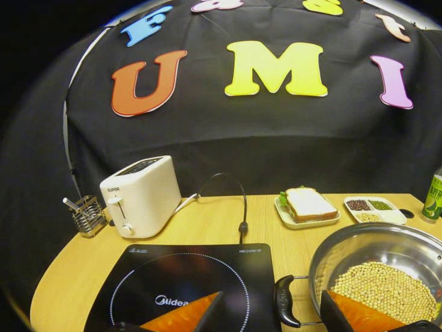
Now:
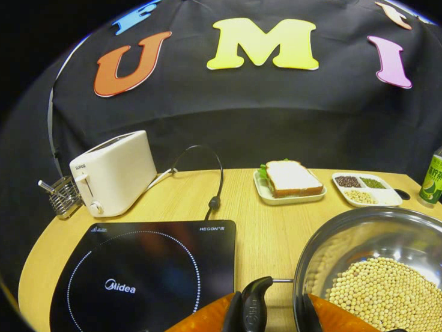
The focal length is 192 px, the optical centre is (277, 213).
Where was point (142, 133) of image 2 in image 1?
[168, 158]
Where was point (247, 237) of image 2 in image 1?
[275, 257]
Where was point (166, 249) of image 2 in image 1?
[211, 269]
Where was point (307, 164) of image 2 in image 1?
[320, 190]
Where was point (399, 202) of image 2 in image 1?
[403, 221]
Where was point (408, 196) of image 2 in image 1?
[412, 215]
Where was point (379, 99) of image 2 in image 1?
[383, 122]
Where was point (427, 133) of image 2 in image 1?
[428, 151]
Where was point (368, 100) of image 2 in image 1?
[373, 124]
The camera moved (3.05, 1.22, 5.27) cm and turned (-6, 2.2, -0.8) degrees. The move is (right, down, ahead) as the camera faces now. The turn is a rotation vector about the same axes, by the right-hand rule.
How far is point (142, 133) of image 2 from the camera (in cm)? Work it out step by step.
In image 1: (168, 158)
Lens distortion: too large to triangulate
Depth by eye ≈ 34.6 cm
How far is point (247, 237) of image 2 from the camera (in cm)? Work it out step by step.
In image 1: (275, 257)
Lens distortion: too large to triangulate
Depth by eye ≈ 28.7 cm
